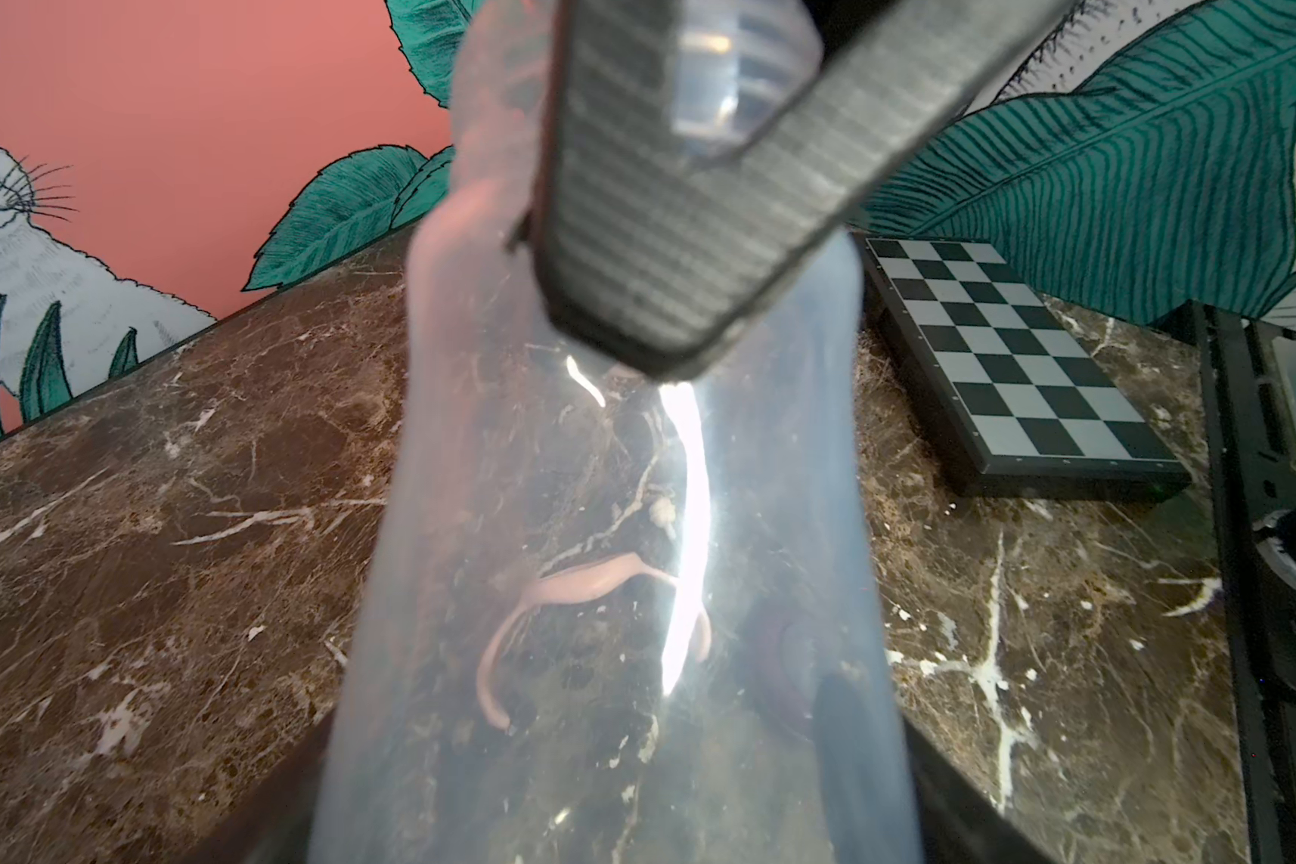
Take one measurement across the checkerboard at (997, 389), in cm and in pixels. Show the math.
True span ~ 27.9 cm
Edges: (867, 238), (1089, 496)
Apparent span = sqrt((1089 - 867)**2 + (496 - 238)**2) = 340 px
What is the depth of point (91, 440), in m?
0.359
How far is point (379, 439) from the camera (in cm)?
37.1
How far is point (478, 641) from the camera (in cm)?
6.3
